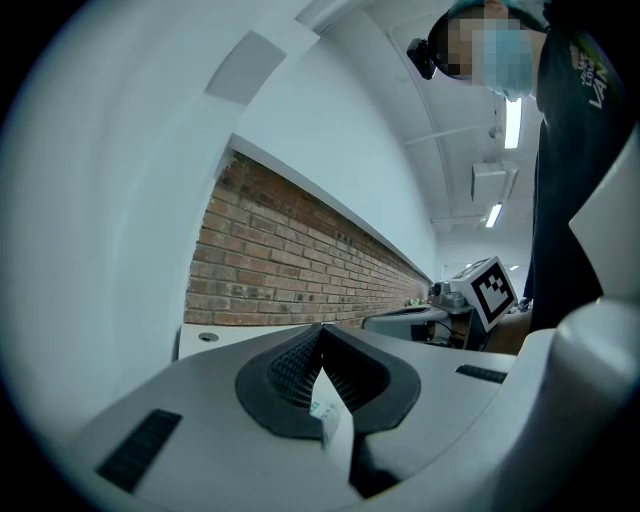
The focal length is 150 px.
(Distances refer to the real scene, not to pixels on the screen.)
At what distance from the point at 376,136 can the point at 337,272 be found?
1.22m

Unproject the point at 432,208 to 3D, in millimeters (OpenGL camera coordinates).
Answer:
(2540, 1064, -2892)

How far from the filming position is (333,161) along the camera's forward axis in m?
0.71

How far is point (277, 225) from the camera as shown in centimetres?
67.9

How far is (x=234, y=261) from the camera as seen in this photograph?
54.8 centimetres

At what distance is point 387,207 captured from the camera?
46.11 inches

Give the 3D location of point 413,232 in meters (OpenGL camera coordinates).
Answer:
(1.213, 0.297, -1.782)

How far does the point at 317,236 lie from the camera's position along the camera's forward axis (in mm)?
855

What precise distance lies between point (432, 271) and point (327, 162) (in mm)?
3794

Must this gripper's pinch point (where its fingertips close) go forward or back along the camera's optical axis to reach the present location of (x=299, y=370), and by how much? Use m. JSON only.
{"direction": "back", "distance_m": 0.037}

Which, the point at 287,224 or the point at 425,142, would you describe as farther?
the point at 425,142

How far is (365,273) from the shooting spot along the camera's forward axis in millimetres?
1234

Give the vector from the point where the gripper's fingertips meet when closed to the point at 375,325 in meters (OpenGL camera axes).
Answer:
(0.061, -0.036, -0.064)

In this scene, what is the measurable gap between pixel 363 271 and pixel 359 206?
22.03 inches

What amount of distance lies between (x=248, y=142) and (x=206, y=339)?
2.230ft

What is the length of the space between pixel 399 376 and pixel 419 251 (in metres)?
2.51

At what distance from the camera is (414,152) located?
178.6cm

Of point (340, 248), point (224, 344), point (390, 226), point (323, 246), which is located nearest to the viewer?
point (224, 344)

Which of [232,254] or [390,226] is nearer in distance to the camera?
[232,254]

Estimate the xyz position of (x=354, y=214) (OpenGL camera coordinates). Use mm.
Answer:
(199, 242, -866)

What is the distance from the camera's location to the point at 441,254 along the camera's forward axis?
3.40 m

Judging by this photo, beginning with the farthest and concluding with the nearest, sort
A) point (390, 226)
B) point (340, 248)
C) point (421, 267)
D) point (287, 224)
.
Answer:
point (421, 267)
point (390, 226)
point (340, 248)
point (287, 224)

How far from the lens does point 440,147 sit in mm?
1513

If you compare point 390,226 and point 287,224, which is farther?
point 390,226

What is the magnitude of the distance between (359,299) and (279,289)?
738 mm

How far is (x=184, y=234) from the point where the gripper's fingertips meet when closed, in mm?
393

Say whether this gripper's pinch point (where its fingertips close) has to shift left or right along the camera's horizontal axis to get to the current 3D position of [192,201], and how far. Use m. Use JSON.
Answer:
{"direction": "left", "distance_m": 0.322}
